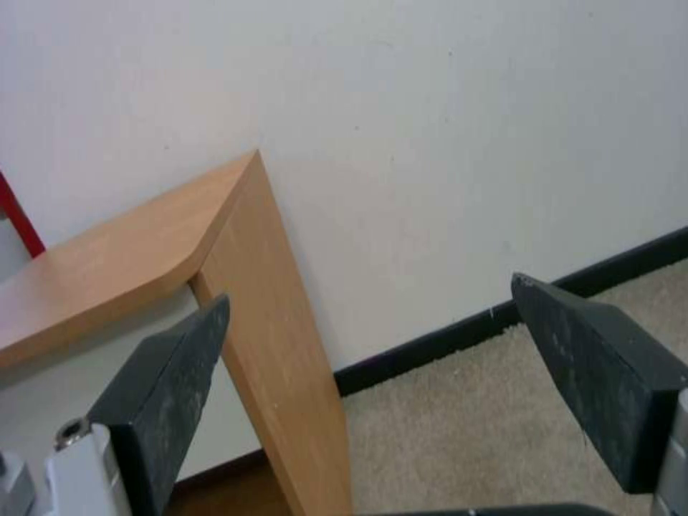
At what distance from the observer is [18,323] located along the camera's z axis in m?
0.31

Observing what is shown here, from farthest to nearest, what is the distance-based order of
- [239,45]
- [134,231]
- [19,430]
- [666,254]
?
[666,254], [239,45], [134,231], [19,430]

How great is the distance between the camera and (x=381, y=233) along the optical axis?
2.148 ft

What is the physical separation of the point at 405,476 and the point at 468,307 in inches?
11.13

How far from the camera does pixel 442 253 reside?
0.68m

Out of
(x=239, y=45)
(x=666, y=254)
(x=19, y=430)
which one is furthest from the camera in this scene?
(x=666, y=254)

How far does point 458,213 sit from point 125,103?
588 millimetres

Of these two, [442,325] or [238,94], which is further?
[442,325]

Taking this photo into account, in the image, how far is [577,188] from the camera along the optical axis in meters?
0.65

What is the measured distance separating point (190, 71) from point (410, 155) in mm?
375

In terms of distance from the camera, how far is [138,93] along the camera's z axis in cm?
55.4

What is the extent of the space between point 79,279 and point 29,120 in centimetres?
36.4

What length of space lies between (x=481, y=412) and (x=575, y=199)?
0.35 meters

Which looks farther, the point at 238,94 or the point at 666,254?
the point at 666,254

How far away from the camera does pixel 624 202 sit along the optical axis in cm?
66.3

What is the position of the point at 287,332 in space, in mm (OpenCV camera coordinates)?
(-77, 76, 479)

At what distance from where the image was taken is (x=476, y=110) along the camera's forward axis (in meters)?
0.59

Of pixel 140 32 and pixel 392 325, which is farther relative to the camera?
pixel 392 325

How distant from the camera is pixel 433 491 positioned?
0.56 meters

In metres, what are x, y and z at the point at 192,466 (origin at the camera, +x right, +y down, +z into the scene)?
(-0.151, 0.156, 0.346)

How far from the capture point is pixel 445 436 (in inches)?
24.57

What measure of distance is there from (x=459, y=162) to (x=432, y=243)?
122 millimetres

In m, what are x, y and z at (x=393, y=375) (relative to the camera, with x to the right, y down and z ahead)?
(0.107, 0.191, 0.756)
